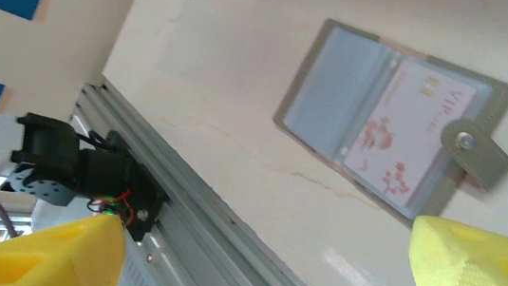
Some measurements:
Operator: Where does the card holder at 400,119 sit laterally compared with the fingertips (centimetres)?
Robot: Should be 9.0 cm right.
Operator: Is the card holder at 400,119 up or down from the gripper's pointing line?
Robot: It's down.
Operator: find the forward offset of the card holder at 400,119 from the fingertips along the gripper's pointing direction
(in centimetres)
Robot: The card holder at 400,119: 15.0 cm.
